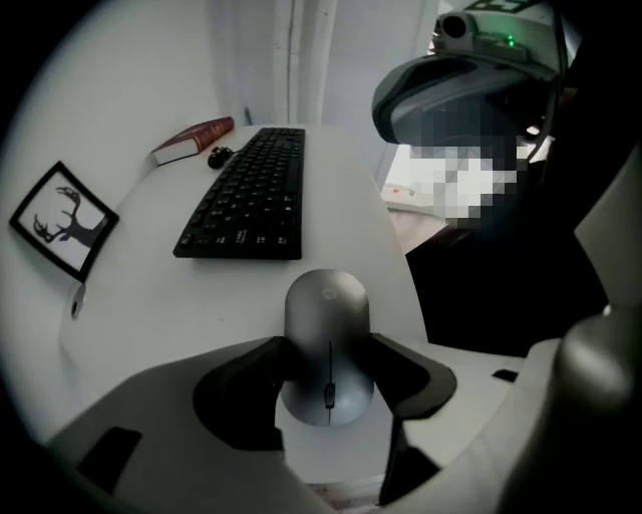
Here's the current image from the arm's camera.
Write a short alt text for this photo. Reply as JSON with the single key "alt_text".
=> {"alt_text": "A gripper around a computer mouse at a white desk with a keyboard, a book and a framed picture"}
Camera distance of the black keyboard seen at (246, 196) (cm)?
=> That's 15.7 centimeters.
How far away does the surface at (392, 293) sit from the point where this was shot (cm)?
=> Approximately 13.0 centimeters.
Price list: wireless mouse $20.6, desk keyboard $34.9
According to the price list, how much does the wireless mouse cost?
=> $20.6
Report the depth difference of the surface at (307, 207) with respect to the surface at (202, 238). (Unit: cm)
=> Looks like 6.1 centimeters.
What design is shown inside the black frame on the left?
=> An antlered deer silhouette
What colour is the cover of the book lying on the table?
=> Dark red
